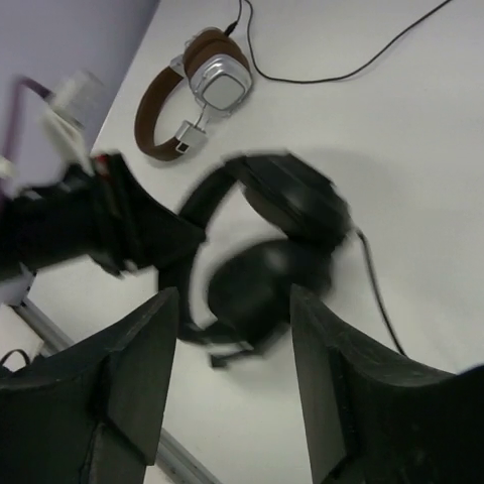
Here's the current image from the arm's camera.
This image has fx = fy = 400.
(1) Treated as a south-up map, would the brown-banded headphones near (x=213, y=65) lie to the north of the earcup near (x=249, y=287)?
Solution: no
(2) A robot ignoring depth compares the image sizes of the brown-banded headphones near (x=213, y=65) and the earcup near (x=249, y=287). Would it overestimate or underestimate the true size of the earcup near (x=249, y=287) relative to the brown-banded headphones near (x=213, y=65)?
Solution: overestimate
